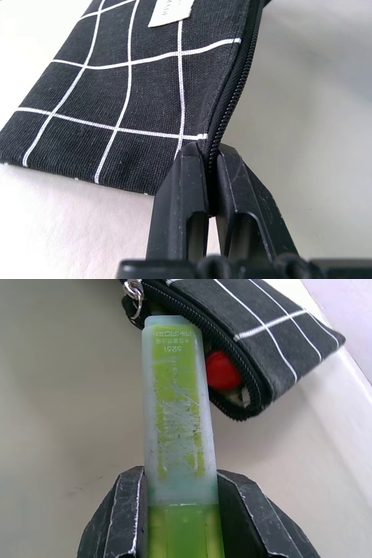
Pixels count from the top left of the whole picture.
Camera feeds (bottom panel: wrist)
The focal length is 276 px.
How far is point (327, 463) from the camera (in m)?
0.156
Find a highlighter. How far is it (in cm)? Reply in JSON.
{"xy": [175, 404], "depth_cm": 9.7}
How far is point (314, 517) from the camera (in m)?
0.145
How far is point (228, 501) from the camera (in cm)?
7.9
